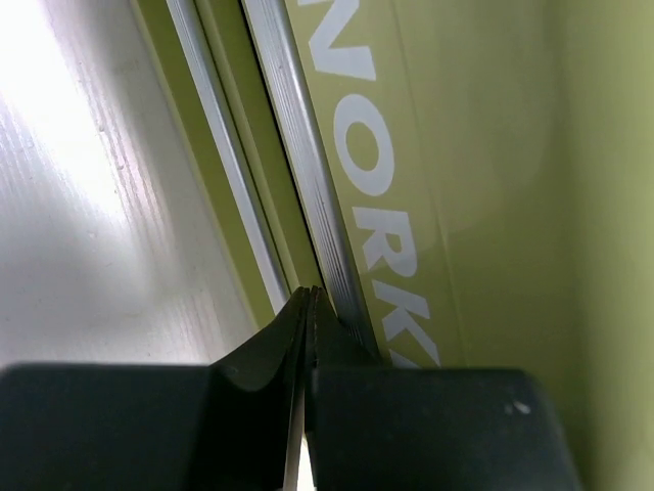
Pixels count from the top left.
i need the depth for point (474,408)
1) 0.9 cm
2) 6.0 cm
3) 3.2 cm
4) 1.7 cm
3) 3.2 cm
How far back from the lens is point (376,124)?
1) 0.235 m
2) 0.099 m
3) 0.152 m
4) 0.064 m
4) 0.064 m
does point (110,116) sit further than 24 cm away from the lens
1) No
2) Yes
1) No
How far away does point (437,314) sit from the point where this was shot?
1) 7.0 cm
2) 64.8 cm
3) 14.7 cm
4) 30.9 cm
1) 7.0 cm
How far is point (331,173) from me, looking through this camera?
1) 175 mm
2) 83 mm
2) 83 mm
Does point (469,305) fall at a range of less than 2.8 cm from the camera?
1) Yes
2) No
2) No
